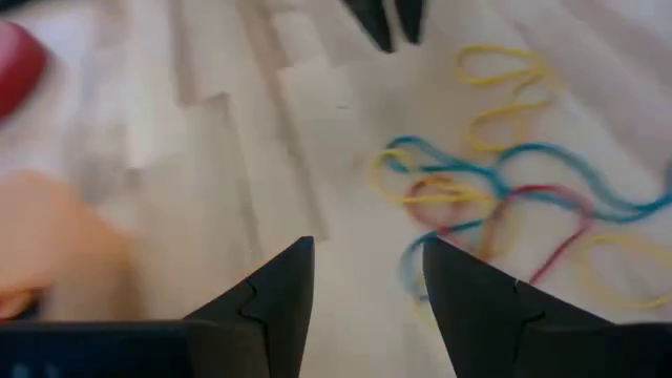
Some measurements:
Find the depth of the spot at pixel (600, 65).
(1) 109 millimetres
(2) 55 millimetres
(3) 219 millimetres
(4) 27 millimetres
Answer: 3
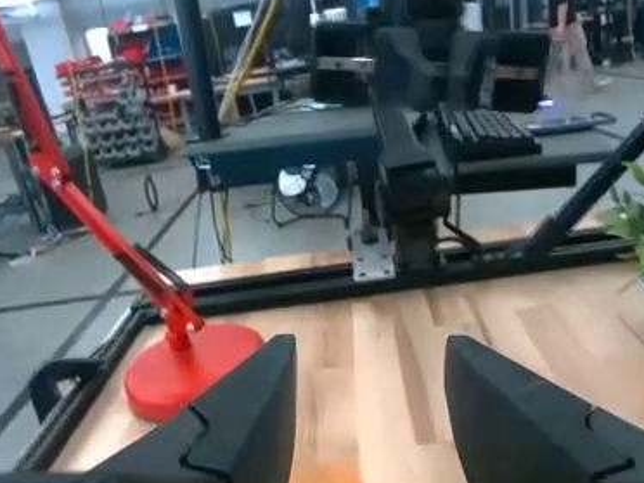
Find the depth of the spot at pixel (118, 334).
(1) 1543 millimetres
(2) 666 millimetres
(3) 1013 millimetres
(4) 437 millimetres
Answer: 2
